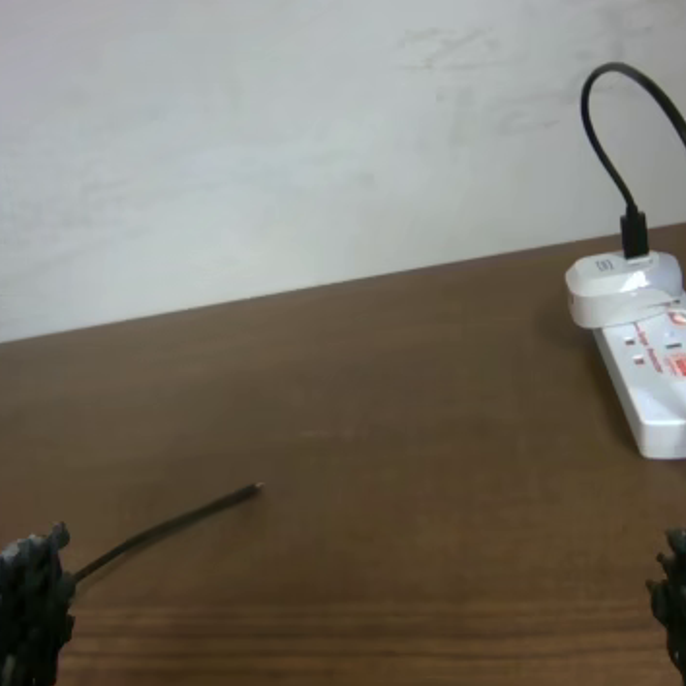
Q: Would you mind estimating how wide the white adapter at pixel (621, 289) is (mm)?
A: About 43mm across.
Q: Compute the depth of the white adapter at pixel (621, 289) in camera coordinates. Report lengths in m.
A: It's 0.394m away.
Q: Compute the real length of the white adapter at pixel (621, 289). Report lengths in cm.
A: 7.1cm or so.
